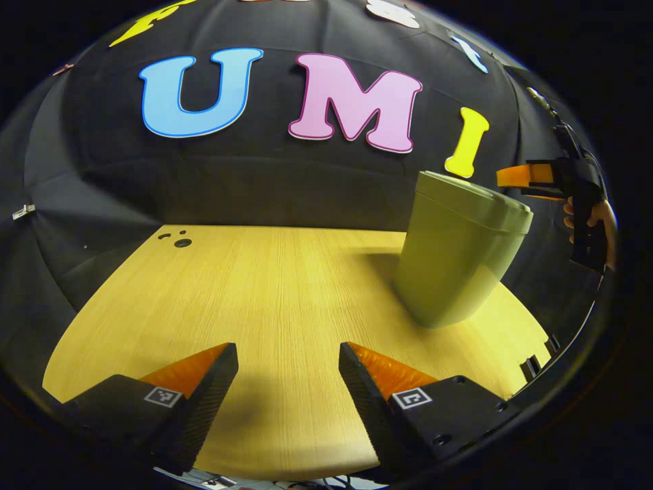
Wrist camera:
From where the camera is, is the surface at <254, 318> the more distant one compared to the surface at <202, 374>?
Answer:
yes
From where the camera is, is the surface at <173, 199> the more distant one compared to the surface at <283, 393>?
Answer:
yes
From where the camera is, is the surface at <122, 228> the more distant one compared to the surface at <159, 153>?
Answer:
yes
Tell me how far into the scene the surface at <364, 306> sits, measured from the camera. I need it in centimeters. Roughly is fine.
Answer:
43
